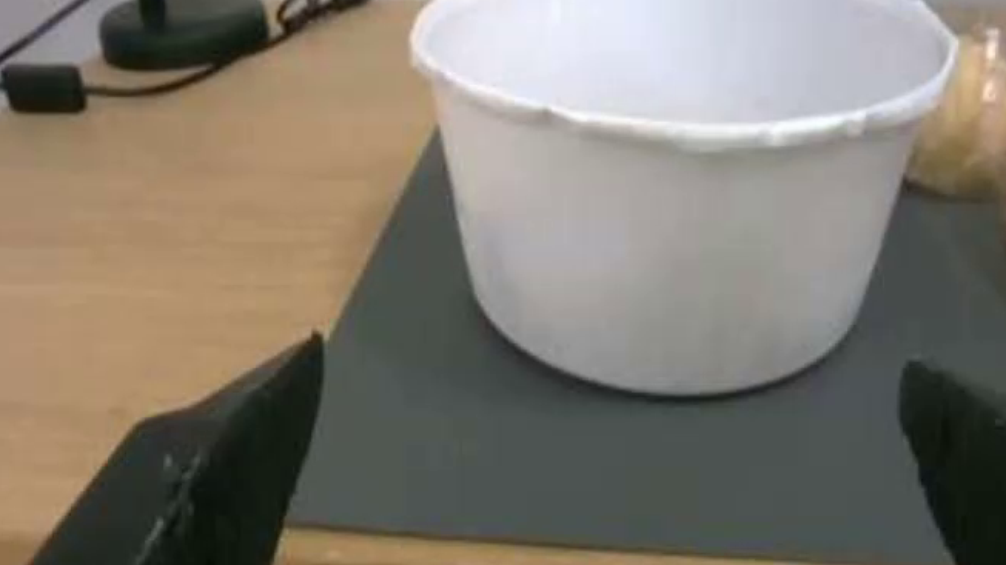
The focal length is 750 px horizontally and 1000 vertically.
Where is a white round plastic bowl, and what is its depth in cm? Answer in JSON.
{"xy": [615, 231], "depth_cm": 25.5}
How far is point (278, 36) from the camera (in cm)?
71.9
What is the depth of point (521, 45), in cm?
39.5
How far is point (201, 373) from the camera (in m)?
0.319
